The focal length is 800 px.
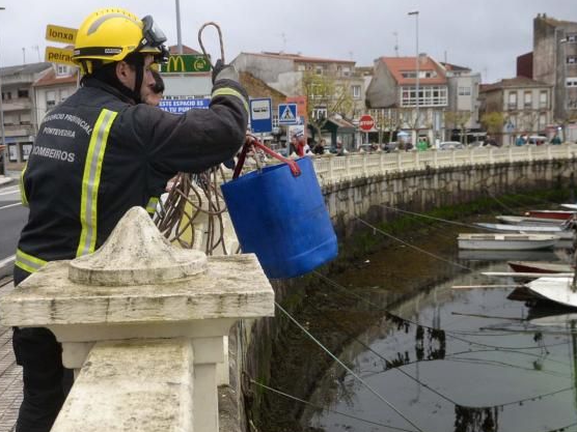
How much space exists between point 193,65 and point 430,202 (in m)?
26.4

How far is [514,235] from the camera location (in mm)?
28025

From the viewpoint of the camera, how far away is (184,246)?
614cm

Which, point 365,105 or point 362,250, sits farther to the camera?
point 365,105

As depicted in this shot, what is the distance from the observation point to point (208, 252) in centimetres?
403

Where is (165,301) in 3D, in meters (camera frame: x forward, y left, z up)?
(1.86, 0.29, -0.20)

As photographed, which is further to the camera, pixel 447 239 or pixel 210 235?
pixel 447 239

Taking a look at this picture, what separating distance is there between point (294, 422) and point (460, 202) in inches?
1142

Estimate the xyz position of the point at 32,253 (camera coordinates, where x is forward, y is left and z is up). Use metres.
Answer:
(2.89, 0.95, -0.14)

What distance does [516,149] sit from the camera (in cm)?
4469

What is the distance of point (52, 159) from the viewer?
278 cm

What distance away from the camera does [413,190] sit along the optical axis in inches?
1372

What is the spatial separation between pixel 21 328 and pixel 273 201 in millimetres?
1647

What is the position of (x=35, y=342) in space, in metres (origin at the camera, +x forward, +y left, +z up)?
(2.75, 0.89, -0.45)

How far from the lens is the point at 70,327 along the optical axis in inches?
76.1

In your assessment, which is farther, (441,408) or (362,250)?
(362,250)

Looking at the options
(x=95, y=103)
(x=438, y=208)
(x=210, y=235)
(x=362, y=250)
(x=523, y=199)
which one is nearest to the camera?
(x=95, y=103)

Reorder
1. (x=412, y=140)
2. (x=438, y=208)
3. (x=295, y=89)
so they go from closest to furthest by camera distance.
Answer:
(x=438, y=208)
(x=295, y=89)
(x=412, y=140)

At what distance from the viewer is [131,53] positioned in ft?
9.60

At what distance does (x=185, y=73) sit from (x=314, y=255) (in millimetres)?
7040

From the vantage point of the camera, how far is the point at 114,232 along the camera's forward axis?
2.18 metres

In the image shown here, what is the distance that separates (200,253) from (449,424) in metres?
9.94

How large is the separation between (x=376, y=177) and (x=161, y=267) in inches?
1142
